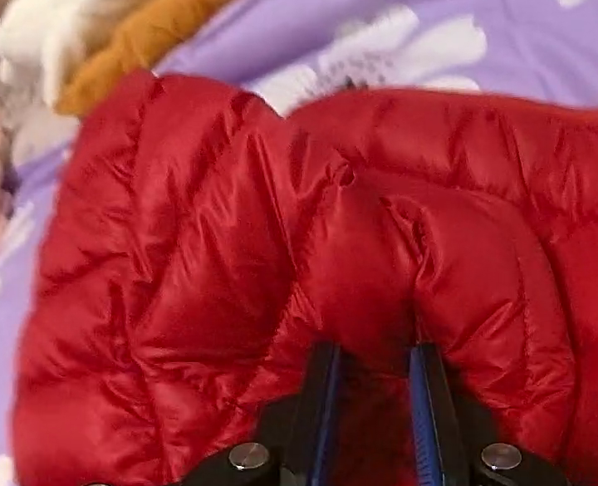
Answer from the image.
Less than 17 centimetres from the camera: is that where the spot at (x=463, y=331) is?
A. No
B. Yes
B
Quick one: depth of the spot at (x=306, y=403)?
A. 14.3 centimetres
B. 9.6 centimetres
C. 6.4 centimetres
B
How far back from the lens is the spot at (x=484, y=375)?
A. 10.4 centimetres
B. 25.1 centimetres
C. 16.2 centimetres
A
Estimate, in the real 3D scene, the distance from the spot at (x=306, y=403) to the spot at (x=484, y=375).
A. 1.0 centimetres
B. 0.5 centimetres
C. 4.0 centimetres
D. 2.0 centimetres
C
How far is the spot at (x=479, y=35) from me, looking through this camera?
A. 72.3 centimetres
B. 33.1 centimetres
B
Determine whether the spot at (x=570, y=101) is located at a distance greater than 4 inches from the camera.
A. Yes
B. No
A
